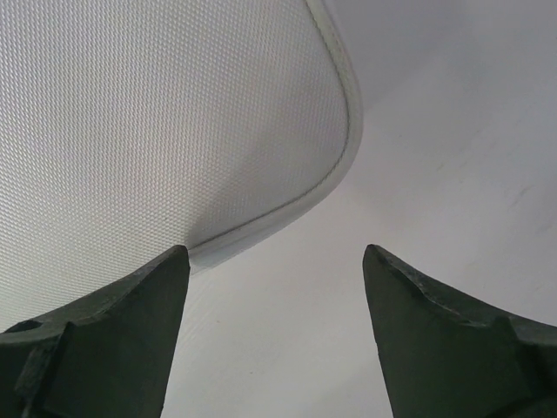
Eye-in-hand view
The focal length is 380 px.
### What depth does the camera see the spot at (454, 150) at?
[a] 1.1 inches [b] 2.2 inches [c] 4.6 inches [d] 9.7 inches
[d] 9.7 inches

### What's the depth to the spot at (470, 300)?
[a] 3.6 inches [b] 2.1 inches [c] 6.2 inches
[a] 3.6 inches

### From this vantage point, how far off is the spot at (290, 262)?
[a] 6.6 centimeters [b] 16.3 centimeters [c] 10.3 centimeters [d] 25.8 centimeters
[d] 25.8 centimeters

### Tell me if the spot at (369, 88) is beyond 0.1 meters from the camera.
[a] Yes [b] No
[a] Yes

